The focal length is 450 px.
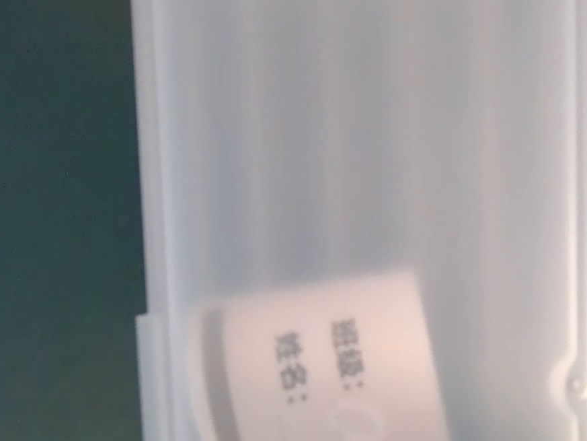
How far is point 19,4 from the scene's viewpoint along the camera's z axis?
0.349 ft

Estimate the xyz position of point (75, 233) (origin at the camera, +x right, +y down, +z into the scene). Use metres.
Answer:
(-0.041, 0.004, 0.103)

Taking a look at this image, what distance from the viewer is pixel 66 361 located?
0.10 metres

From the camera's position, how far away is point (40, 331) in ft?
0.34

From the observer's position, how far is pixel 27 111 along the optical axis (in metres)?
0.10

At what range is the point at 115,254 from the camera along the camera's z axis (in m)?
0.10

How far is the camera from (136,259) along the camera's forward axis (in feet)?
0.33

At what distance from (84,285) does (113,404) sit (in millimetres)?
24

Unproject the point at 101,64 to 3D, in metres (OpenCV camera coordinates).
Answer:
(-0.034, -0.026, 0.103)

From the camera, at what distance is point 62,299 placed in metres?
0.10

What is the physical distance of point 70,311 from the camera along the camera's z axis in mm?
102

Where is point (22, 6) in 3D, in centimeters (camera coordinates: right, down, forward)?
(-4.8, -3.6, 10.6)

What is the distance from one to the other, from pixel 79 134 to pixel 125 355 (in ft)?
0.14

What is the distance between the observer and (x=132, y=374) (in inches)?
3.91
